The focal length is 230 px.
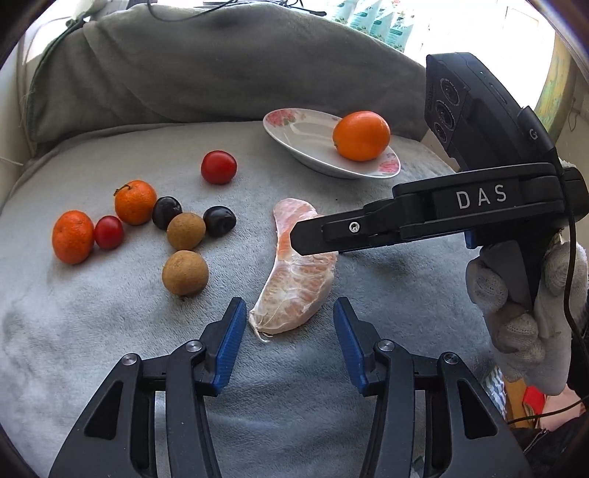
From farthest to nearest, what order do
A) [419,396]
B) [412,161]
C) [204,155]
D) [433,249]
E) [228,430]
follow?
[412,161]
[204,155]
[433,249]
[419,396]
[228,430]

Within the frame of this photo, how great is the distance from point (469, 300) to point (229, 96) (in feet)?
1.252

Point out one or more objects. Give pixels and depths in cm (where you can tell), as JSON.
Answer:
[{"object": "peeled pomelo segment", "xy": [295, 283], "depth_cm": 12.5}, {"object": "grey cushion", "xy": [221, 74], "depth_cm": 22.4}, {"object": "large orange", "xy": [362, 136], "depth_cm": 23.2}, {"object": "flowered white plate", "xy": [306, 147]}]

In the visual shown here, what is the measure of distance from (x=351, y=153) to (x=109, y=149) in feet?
1.020

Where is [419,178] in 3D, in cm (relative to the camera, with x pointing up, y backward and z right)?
(10.6, -31.0, 20.7)

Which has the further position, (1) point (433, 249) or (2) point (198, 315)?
(1) point (433, 249)

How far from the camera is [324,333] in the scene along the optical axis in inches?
4.99

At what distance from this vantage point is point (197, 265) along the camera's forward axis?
0.385ft

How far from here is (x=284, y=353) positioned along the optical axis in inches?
4.46

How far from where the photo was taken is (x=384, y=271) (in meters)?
0.167

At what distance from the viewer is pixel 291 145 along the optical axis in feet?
0.822

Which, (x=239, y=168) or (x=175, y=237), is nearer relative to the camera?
(x=175, y=237)

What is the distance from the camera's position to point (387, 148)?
0.275 metres

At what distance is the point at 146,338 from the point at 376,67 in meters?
0.460

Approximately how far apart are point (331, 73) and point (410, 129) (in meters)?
0.255

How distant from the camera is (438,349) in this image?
12.7cm

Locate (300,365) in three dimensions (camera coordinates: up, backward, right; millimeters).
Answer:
(-66, -110, 6)

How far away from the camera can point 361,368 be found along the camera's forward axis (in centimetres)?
6.8
